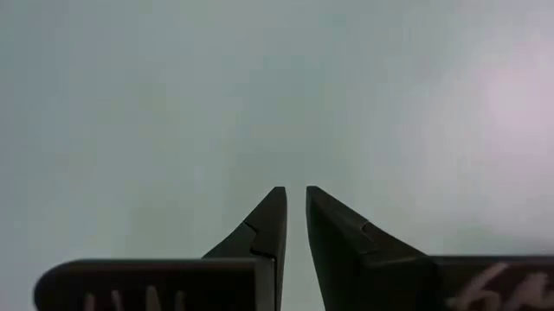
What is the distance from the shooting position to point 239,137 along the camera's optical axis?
191 millimetres

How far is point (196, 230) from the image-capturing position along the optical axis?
0.178 m

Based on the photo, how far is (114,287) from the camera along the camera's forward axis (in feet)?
0.110

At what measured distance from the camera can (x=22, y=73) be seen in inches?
6.67

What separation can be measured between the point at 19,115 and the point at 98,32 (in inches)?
2.74

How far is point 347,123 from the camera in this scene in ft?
0.682

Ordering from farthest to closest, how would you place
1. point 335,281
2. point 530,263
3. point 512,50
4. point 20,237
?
point 512,50
point 20,237
point 335,281
point 530,263

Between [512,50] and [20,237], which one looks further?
[512,50]

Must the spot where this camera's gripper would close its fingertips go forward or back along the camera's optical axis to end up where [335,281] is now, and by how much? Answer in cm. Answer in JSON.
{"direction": "back", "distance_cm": 3.5}

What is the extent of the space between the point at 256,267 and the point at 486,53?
29.6cm

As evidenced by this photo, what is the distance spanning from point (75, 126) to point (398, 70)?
0.233 metres

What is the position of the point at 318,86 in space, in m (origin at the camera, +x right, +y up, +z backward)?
(0.032, 0.049, -0.207)

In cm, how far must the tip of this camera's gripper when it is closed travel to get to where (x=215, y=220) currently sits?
9.1

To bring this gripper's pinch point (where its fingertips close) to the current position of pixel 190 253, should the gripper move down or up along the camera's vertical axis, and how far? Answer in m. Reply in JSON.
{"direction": "down", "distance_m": 0.045}

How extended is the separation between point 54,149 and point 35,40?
7.1 cm

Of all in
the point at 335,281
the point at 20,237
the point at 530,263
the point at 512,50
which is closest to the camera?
the point at 530,263

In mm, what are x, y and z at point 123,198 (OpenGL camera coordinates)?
(-94, -28, -172)

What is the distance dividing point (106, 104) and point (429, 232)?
24.4 cm

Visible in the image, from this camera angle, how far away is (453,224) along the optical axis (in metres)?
0.216

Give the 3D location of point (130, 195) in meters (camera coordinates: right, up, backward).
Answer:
(-0.090, -0.026, -0.173)

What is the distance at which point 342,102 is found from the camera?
0.686 feet

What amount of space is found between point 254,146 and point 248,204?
3.9 centimetres

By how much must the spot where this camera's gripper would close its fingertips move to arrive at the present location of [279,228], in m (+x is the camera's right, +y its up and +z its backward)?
(-0.009, -0.001, 0.038)

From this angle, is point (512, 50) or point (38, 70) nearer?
point (38, 70)

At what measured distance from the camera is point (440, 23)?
0.772ft

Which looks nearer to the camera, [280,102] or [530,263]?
[530,263]

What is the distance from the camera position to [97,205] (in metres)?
0.169
